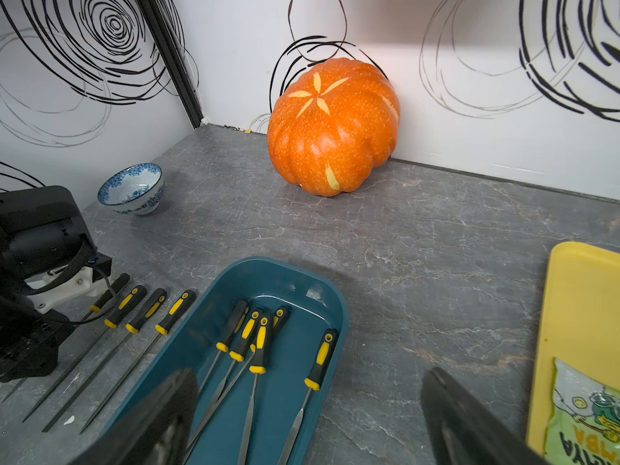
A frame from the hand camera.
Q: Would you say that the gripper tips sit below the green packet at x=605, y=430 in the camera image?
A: No.
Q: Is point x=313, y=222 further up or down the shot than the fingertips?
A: Up.
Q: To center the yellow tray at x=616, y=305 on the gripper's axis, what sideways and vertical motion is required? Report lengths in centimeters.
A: 34 centimeters right, 11 centimeters down.
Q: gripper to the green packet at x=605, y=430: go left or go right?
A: Right.
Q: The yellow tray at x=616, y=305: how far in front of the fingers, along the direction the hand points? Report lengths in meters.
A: 0.17 meters.
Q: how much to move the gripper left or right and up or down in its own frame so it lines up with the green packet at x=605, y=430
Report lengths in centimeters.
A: 25 centimeters right, 15 centimeters down.
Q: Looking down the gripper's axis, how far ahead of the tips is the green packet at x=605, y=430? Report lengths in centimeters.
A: 7 centimeters.
